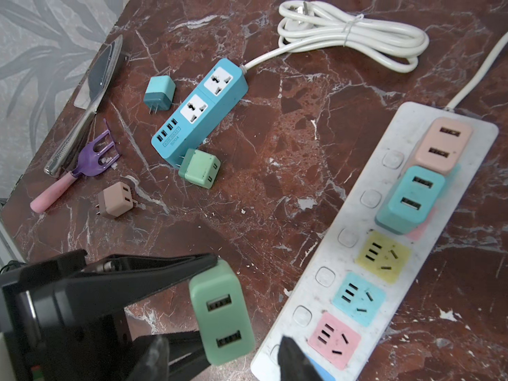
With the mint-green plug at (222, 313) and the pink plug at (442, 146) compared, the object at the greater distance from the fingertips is the pink plug.
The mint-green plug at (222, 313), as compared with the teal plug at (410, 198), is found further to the left in the image.
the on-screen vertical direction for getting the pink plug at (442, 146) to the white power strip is down
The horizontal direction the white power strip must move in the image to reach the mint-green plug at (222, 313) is left.
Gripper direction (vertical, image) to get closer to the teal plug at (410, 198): up.
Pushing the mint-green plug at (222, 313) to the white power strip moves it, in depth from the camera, farther
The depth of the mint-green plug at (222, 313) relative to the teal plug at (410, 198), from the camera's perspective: closer.
